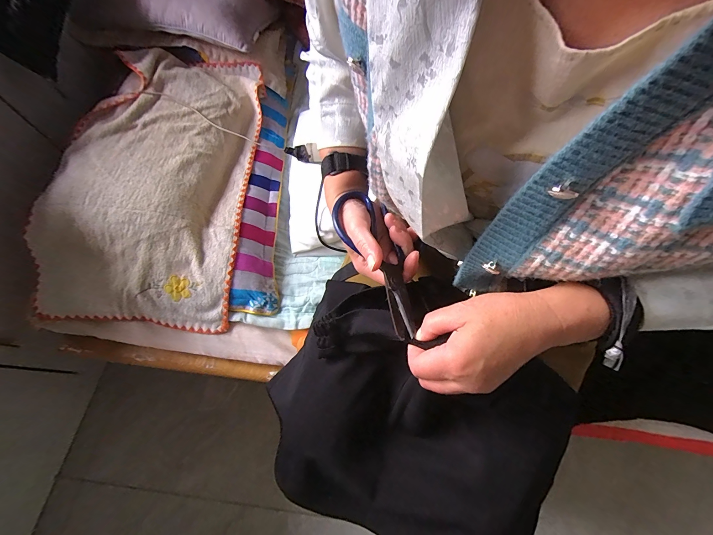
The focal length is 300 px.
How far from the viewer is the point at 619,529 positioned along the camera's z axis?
0.758 m

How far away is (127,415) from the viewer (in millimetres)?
856

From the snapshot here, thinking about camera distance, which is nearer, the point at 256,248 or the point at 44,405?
the point at 256,248

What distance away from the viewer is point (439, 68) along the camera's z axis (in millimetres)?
172

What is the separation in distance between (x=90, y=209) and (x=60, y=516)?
0.855 metres

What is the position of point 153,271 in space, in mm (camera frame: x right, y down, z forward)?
(-342, 7, 509)

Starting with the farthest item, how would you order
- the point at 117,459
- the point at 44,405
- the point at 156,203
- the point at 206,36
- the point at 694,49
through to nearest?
the point at 117,459
the point at 44,405
the point at 206,36
the point at 156,203
the point at 694,49

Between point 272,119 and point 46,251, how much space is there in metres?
0.494

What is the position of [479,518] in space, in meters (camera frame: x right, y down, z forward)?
(0.145, 0.295, 0.356)

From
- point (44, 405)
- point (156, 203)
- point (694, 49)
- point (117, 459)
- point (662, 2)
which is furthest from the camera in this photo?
point (117, 459)

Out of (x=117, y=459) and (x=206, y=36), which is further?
(x=117, y=459)

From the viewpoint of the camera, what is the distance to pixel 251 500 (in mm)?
752

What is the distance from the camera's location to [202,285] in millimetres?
516

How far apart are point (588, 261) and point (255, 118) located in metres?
0.687

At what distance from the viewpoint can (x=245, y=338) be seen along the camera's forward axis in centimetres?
54.0

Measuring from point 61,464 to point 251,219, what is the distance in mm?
878

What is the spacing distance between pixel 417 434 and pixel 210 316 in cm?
38.6

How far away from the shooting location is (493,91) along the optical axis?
19.9 centimetres

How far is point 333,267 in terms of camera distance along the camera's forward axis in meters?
0.596

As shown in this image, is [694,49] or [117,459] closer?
[694,49]

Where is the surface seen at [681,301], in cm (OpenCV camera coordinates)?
(23.2, 2.5, 21.6)

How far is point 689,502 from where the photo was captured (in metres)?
0.785

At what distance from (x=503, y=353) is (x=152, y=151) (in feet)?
2.150
